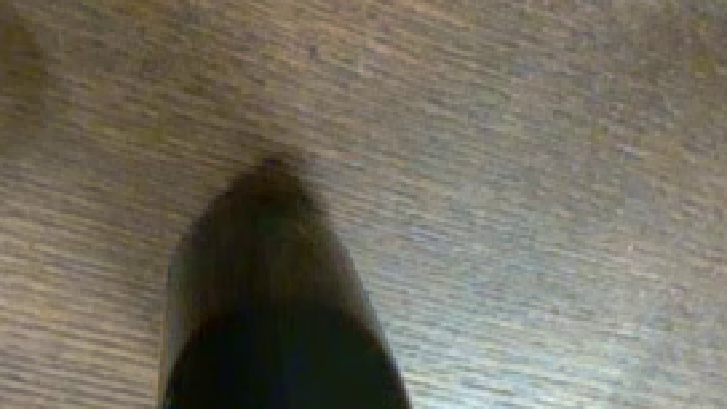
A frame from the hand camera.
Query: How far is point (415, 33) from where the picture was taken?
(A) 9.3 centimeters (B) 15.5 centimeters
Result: (B)
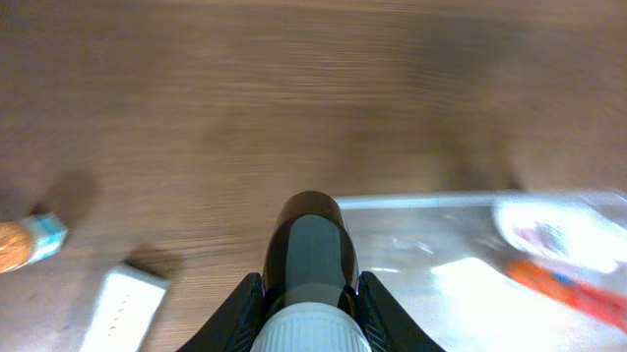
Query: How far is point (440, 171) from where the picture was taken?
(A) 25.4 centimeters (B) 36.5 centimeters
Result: (B)
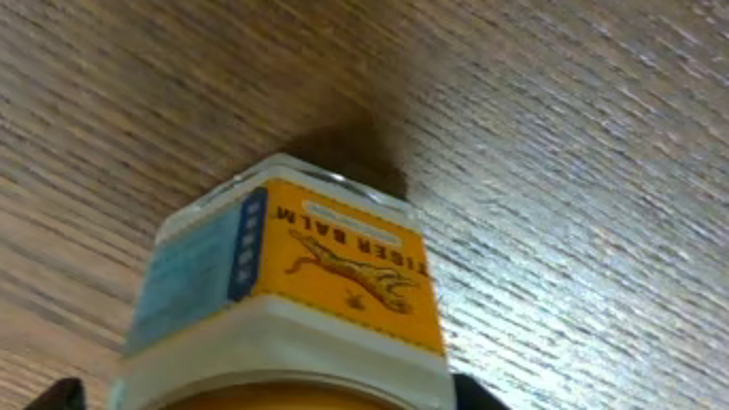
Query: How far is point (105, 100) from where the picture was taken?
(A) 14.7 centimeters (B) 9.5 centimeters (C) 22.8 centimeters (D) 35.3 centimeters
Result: (B)
